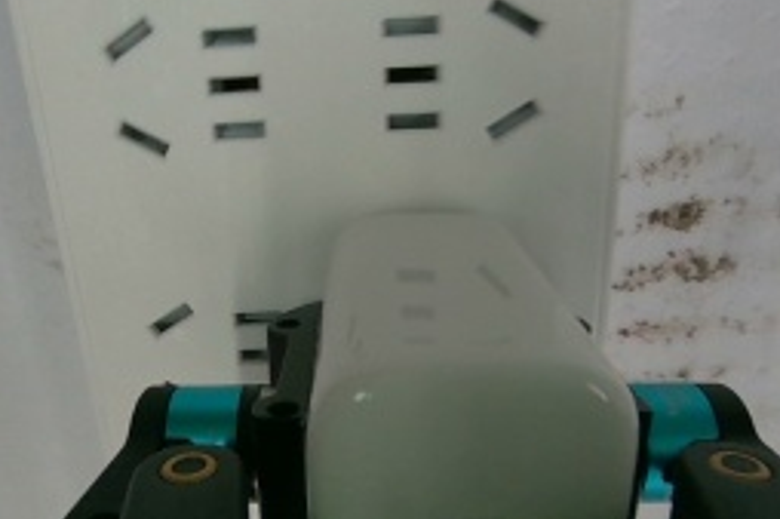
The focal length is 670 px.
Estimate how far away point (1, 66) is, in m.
0.12
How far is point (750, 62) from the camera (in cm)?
11.6
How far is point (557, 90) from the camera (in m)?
0.09
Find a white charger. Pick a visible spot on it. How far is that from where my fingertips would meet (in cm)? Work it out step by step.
Where the fingertips would meet: at (405, 357), depth ≈ 11.2 cm
White charger: at (474, 419), depth ≈ 5.7 cm
Forward = object depth − fingertip depth = 5.7 − 11.2 = -5.5 cm
Right of the fingertips ≈ 0.2 cm
Down from the fingertips ≈ 0.2 cm
Total distance = √(forward² + right² + down²) = √((-5.5)² + 0.2² + 0.2²) = 5.5 cm
